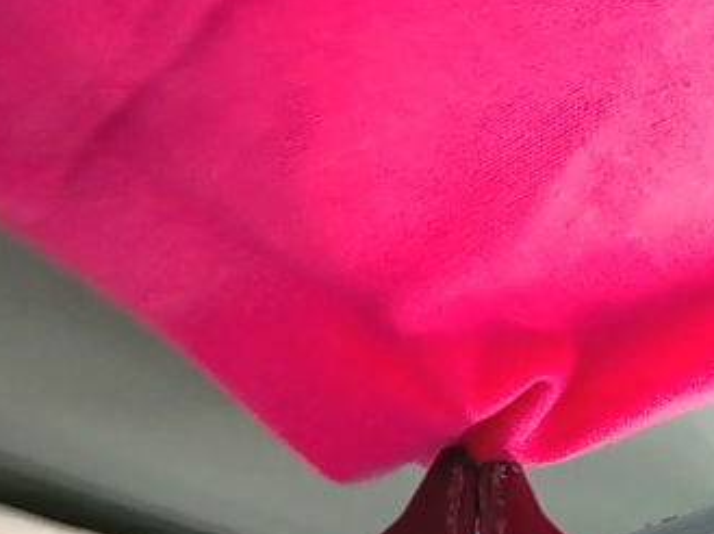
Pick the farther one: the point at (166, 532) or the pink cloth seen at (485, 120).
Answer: In this photo, of the point at (166, 532) and the pink cloth seen at (485, 120), the more distant one is the point at (166, 532).
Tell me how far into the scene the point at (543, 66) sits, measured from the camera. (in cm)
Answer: The point at (543, 66) has a depth from the camera of 10.2cm.
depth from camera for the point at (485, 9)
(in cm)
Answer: The point at (485, 9) has a depth from the camera of 9.7cm.
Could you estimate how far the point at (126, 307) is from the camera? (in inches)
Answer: The distance between the lens and the point at (126, 307) is 5.2in.
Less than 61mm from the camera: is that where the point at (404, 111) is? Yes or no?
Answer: no
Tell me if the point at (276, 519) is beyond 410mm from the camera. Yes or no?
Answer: no
